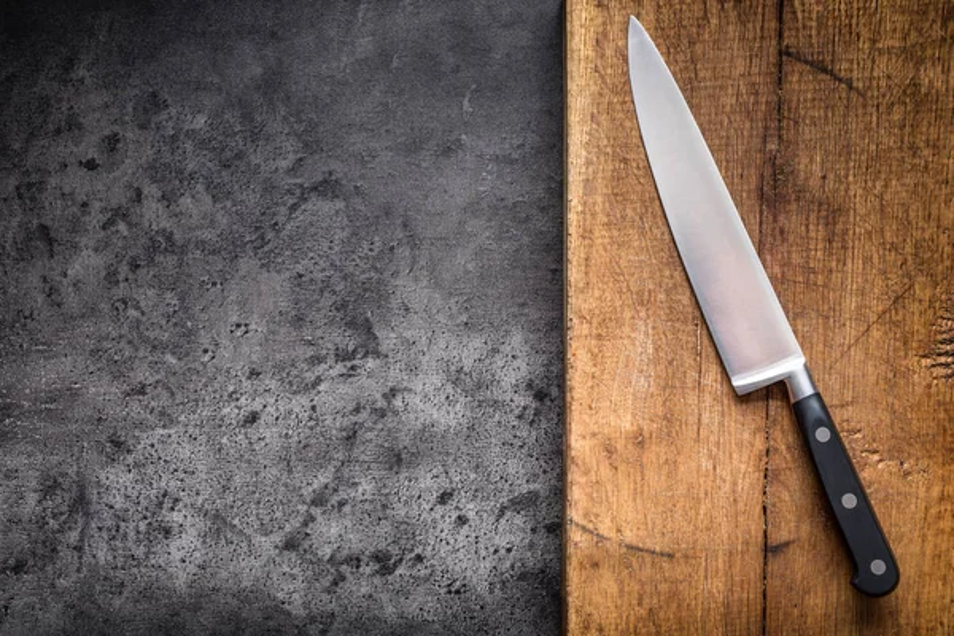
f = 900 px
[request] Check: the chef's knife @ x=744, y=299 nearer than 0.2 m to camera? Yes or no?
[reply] No
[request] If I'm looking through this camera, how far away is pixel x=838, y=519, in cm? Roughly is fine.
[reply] I'd estimate 47 cm.
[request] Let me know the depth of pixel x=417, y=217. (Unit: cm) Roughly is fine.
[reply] It's roughly 58 cm from the lens.
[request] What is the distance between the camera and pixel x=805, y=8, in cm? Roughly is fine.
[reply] Approximately 48 cm.
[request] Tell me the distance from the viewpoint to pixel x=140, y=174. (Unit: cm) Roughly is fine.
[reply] Approximately 58 cm.
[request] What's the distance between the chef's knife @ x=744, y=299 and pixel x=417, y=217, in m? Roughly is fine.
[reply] Around 0.21 m, point to point.
